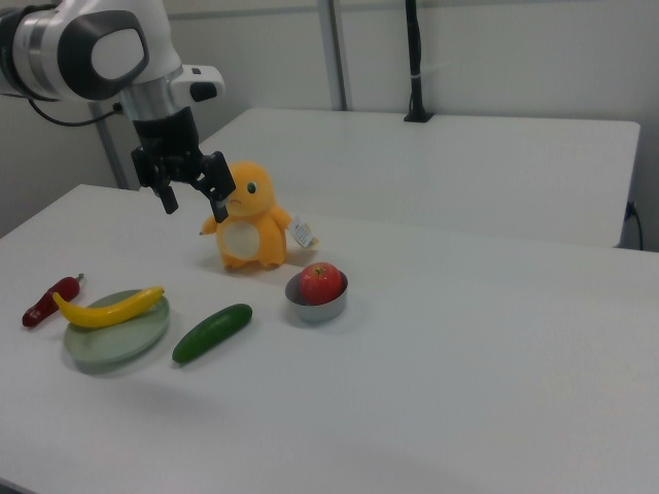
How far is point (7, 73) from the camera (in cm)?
68.4
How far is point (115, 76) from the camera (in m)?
0.671
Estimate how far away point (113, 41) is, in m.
0.660
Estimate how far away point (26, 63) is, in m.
0.661
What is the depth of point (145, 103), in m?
0.755
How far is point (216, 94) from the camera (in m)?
0.787
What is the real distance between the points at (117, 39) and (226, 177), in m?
0.232
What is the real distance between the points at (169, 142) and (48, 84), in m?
0.166
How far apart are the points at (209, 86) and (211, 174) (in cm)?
11.2
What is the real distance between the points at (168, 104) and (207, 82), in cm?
5.5
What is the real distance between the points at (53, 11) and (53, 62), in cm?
6.7
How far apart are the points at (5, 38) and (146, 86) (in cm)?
15.3
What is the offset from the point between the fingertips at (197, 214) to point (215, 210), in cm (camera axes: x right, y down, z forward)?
3.5, -0.3, -4.3
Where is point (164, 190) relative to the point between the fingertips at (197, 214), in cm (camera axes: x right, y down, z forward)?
-4.7, -3.4, -0.3
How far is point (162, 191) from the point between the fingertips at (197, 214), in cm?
5.9
